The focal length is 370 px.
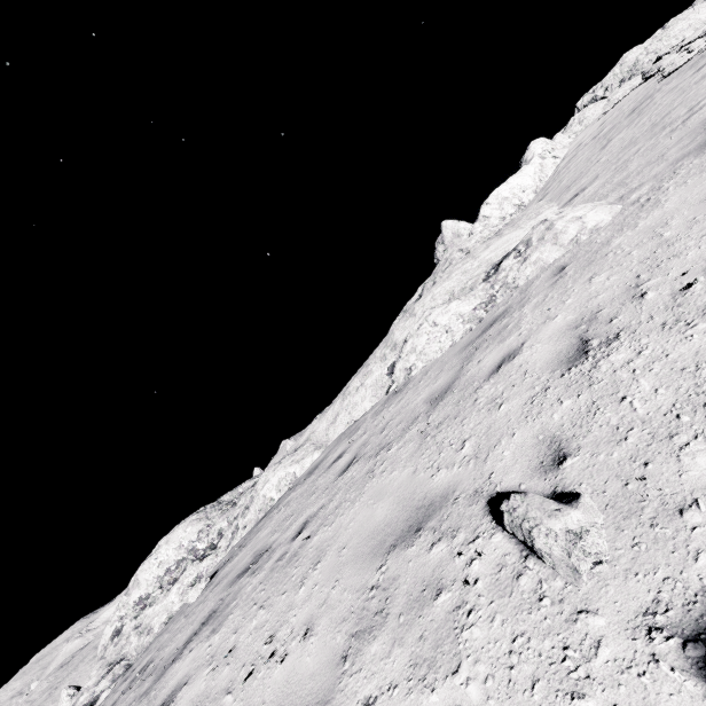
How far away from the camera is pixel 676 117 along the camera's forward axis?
8.92 meters

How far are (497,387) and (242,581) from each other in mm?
4987

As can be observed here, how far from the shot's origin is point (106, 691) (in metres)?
7.93

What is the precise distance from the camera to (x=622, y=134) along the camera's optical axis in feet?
40.3

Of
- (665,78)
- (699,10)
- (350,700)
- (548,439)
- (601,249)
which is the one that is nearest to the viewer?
(350,700)

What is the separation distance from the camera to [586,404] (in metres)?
3.00

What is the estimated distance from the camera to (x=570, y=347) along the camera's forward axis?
380 cm

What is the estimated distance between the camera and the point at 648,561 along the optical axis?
1837 mm

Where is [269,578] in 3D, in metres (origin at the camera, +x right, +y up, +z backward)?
(-1.13, -3.08, -4.98)

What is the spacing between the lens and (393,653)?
2.47m

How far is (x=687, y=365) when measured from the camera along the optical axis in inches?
104

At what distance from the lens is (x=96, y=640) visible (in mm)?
61238

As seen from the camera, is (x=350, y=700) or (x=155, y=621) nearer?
(x=350, y=700)

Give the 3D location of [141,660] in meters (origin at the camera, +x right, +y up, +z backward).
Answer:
(-4.23, -6.17, -7.27)

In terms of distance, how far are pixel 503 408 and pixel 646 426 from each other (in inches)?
55.8

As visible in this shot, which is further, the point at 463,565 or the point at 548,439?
the point at 548,439

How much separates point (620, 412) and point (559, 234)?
5.20m

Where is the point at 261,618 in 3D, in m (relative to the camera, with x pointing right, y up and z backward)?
(-1.04, -3.03, -4.15)

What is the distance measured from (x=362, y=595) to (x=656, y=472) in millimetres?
2429

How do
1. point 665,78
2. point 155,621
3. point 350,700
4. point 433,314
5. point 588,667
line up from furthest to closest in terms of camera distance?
point 665,78, point 155,621, point 433,314, point 350,700, point 588,667

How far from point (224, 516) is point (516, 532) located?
1157cm

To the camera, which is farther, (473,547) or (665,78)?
(665,78)

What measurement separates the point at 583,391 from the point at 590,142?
61.1 feet
